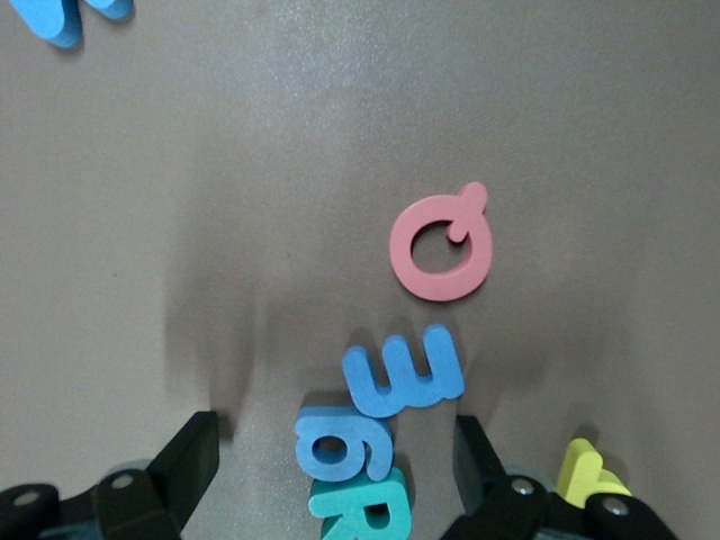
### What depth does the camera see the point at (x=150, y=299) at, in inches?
~5.9 in

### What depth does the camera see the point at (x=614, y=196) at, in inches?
~5.4 in

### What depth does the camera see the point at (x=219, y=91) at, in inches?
~5.5 in

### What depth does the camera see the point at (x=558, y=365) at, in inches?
~5.7 in

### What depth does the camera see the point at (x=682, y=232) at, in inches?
~5.4 in

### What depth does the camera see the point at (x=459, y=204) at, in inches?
~5.2 in

